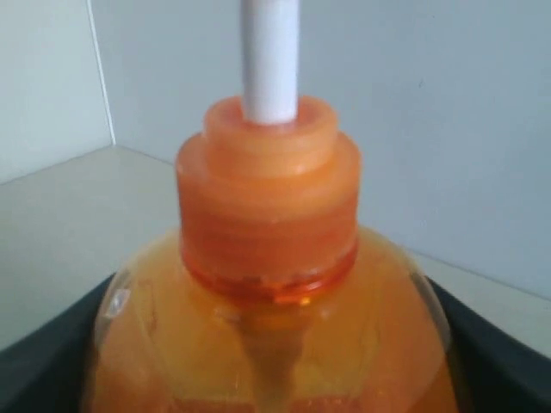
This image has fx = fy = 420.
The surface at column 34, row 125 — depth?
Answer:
Roughly 633 mm.
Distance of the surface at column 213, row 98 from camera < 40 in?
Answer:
Yep.
